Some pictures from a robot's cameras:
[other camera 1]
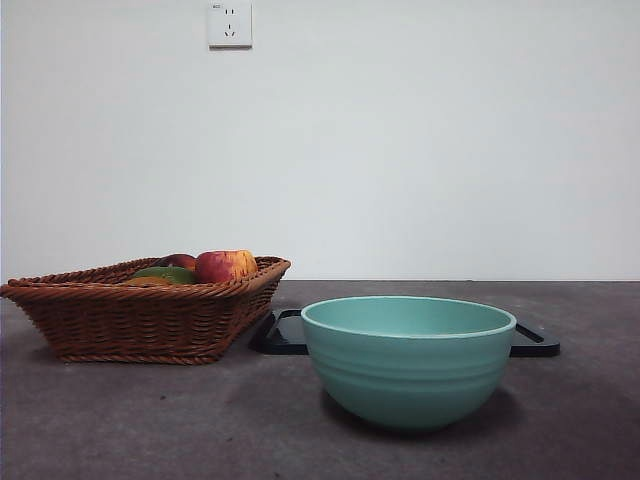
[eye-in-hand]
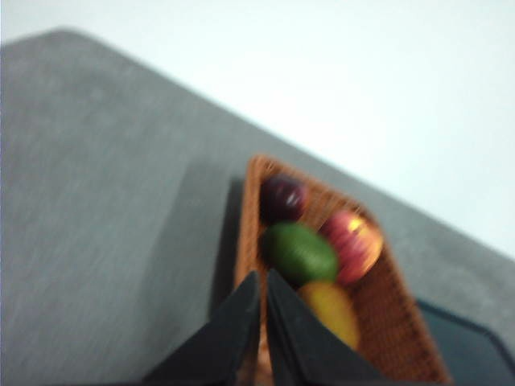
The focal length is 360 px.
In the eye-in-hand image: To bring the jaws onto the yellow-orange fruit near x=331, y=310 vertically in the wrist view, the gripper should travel 12.4 centimeters down.
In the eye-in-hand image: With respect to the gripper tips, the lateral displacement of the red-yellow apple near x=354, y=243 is 9.5 centimeters right.
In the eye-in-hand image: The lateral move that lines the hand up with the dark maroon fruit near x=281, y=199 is 1.9 centimeters right.
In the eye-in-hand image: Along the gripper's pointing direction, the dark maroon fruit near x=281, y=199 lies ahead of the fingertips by 28.2 centimeters.
